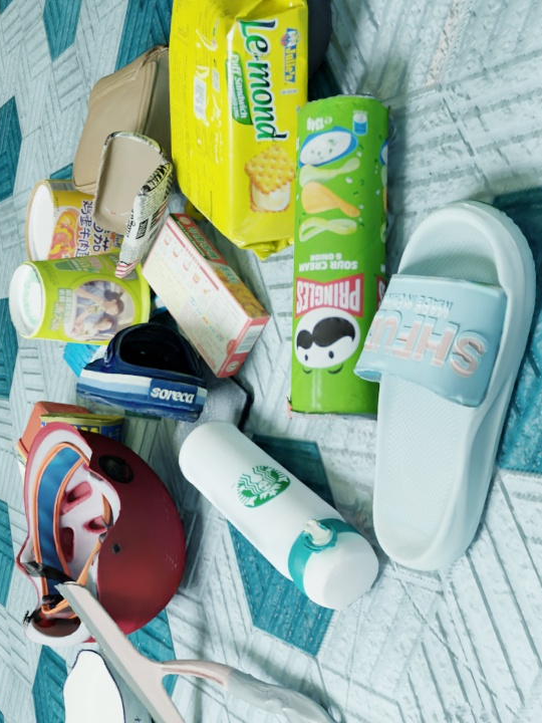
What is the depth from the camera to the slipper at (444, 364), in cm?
59.8
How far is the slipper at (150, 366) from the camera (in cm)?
91.1
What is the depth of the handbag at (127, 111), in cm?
99.4
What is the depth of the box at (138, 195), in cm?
90.0
